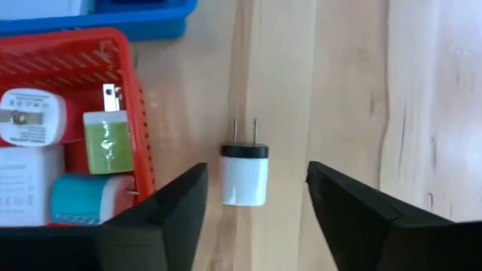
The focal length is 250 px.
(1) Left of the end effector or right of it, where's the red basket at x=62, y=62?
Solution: Left.
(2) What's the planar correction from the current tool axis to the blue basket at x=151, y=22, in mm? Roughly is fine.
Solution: Left by 52mm, up by 65mm.
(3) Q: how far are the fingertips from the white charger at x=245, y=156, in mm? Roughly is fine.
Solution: Approximately 33mm.
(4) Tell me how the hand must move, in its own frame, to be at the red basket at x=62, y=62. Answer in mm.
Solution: Left by 103mm, up by 47mm, forward by 35mm.
